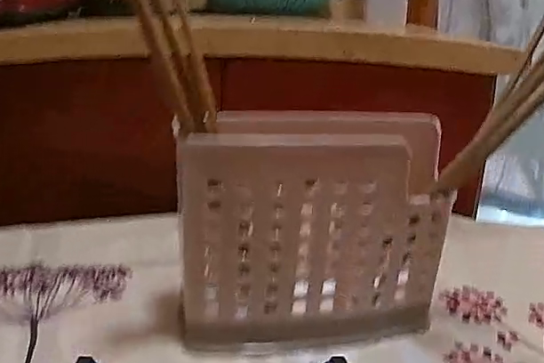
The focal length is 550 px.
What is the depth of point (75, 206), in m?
0.754
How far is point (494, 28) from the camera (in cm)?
131.2
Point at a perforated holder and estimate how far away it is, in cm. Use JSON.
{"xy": [309, 218], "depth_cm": 32.5}
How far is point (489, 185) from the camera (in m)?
1.479
